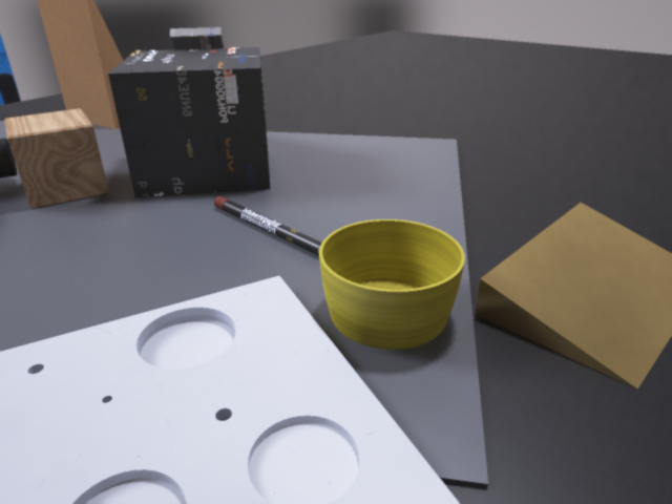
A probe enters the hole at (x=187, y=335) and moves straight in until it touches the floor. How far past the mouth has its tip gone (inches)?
Approximately 0.3 inches.
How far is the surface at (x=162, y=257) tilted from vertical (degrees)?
Approximately 90 deg.
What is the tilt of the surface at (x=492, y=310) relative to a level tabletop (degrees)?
Approximately 90 deg.
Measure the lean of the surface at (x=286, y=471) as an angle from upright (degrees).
Approximately 90 deg.
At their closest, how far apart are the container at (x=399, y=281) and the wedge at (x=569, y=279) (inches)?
Approximately 0.5 inches.
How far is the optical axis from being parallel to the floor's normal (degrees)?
Approximately 60 deg.
